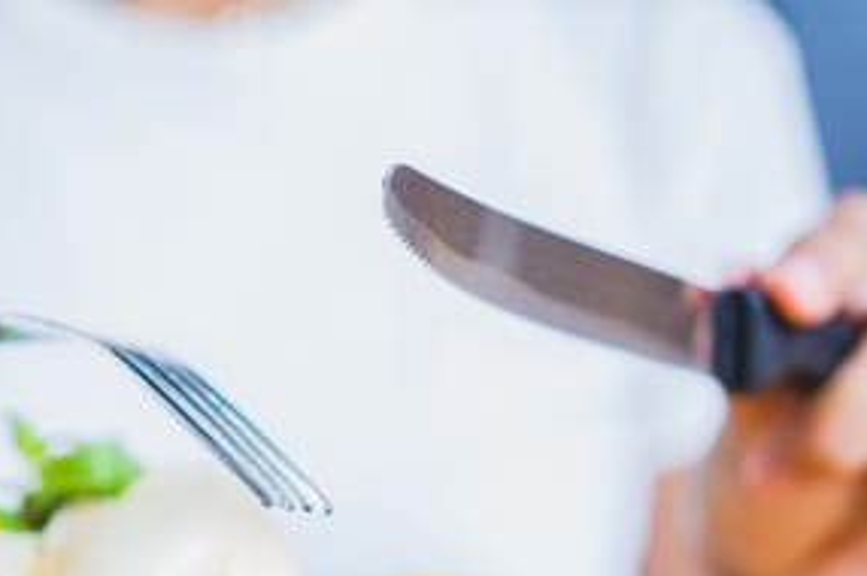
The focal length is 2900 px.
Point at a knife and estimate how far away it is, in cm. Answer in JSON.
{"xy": [607, 295], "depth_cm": 61.8}
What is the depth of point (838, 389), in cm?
80.1
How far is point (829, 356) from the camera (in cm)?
80.9
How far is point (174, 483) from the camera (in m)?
0.67
